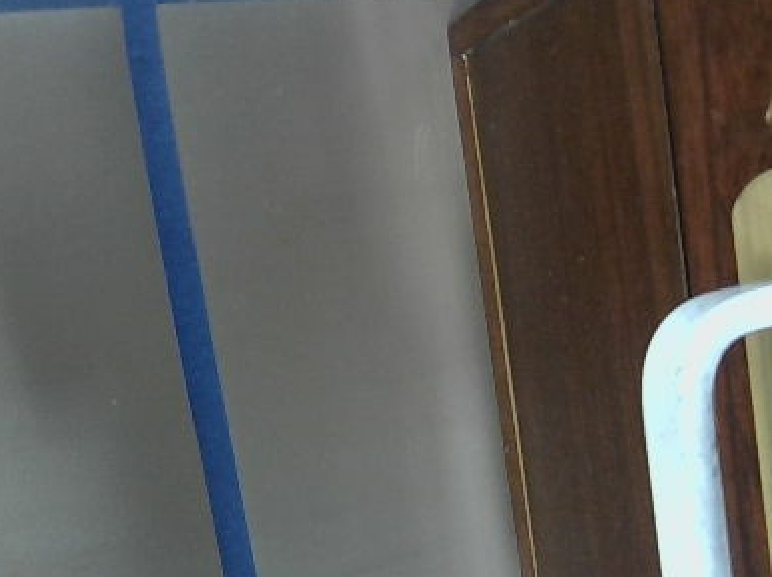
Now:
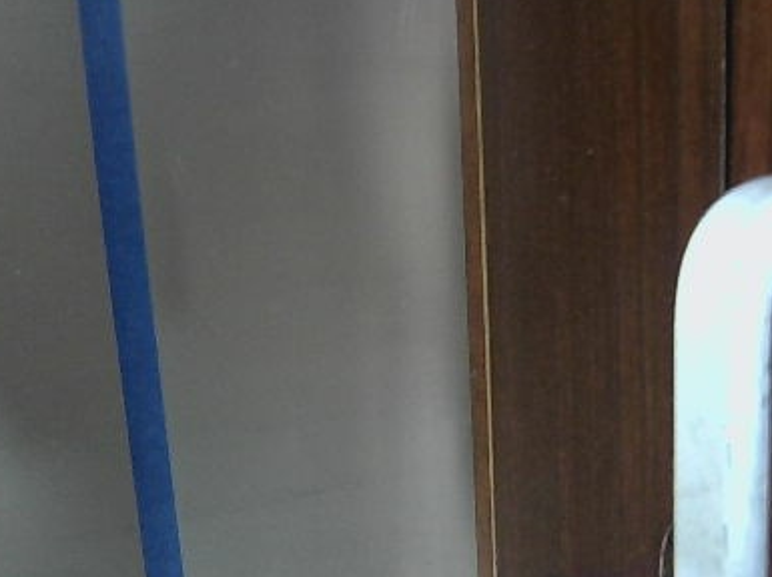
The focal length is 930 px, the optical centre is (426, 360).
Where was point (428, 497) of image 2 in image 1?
[478, 563]
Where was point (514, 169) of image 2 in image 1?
[522, 273]
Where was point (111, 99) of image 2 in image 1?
[180, 250]
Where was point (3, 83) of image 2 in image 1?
[92, 248]
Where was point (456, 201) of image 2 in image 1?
[477, 300]
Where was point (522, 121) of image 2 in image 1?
[525, 233]
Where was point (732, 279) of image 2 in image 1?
[678, 381]
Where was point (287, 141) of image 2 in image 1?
[328, 267]
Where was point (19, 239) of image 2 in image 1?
[113, 374]
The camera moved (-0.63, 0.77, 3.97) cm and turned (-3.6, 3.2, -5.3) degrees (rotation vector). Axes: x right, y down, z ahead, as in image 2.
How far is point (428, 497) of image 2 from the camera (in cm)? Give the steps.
Match in image 1: (478, 563)
Lens distortion: small
With the camera's turn undone = (478, 563) rotated by (3.6, -3.2, 5.3) degrees = (410, 504)
Shift in x = 410 − 428 = -18 px
Pixels from centre = 410 − 426 = -16 px
Depth = (focal length × move right − pixels from centre × move ahead) ÷ shift = (930 × (-0.63) − (-16) × 3.97) ÷ (-18) = (-585.9 − (-63.52)) ÷ (-18) = -522.38 ÷ (-18) = 29.0 cm
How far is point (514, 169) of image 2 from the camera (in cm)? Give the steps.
Match in image 1: (522, 273)
Lens distortion: small
With the camera's turn undone = (522, 273) rotated by (3.6, -3.2, 5.3) degrees = (481, 221)
Shift in y = 221 − 169 = 52 px
Pixels from centre = 221 − 360 = -139 px
Depth = (focal length × move down − pixels from centre × move ahead) ÷ shift = (930 × 0.77 − (-139) × 3.97) ÷ 52 = (716.1 − (-551.83)) ÷ 52 = 1267.93 ÷ 52 = 24.4 cm
